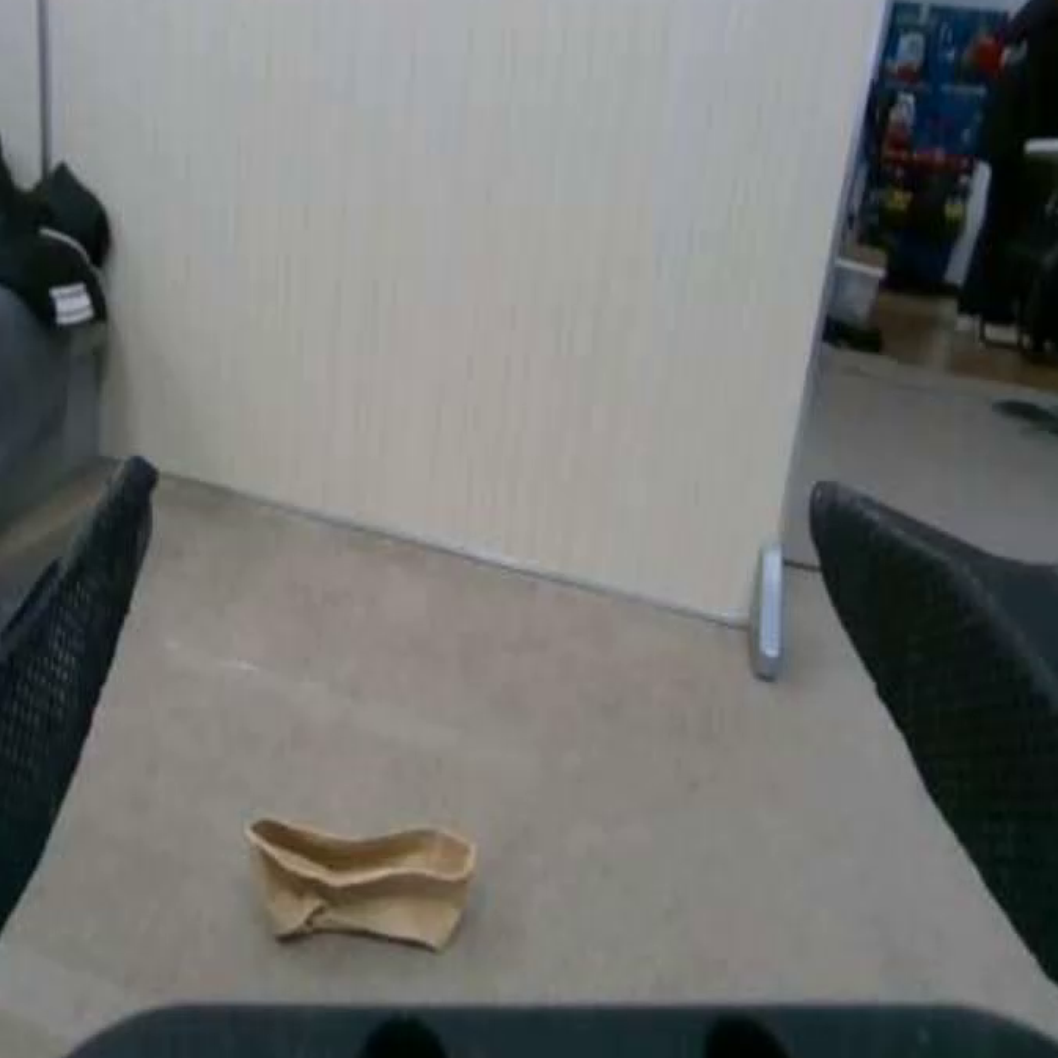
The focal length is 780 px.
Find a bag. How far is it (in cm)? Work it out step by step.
Pixel: (363, 885)
Edge pixels: (260, 878), (468, 892)
Apparent size = √((468 - 260)² + (892 - 878)²) = 208 px
Real size ≈ 18.4 cm
Distance from the camera = focal length · real size / apparent size = 780 · 18.4 / 208 = 69.0 cm
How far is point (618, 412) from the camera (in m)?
1.24
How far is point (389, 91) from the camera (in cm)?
121.4
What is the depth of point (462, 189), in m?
1.22
